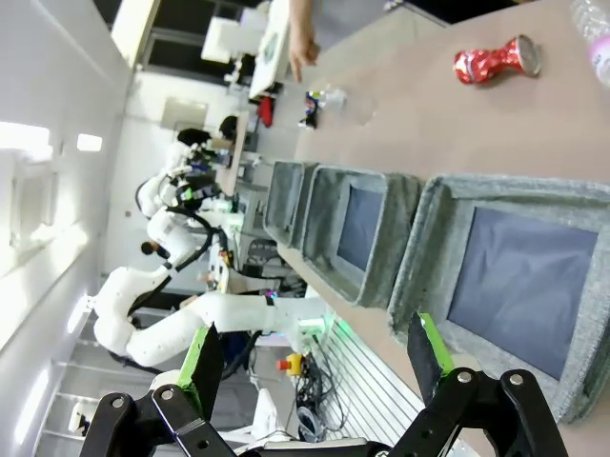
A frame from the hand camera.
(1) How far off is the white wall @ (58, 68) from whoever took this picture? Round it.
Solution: 237 centimetres
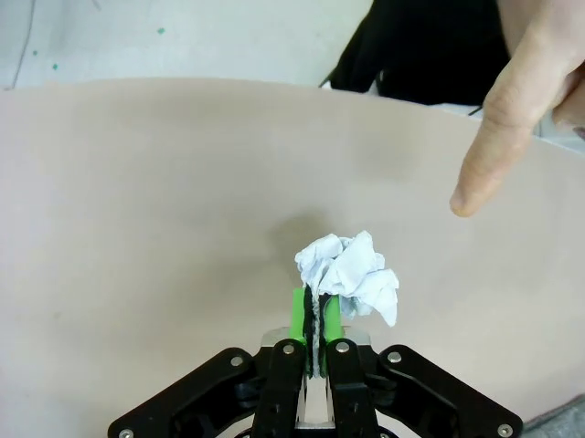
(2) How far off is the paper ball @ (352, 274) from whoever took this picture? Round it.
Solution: 15 centimetres
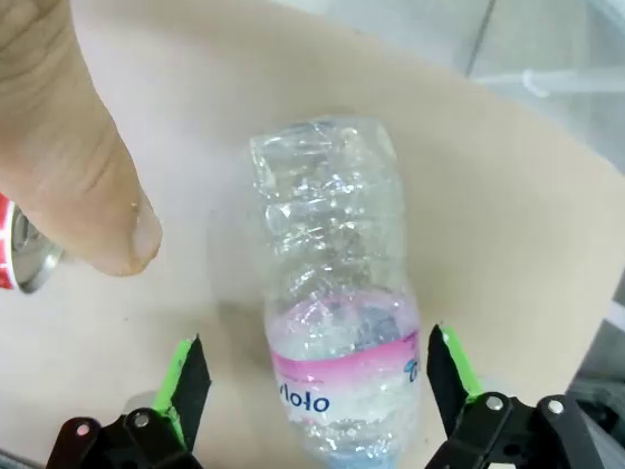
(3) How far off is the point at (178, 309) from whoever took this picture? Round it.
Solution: 17 centimetres
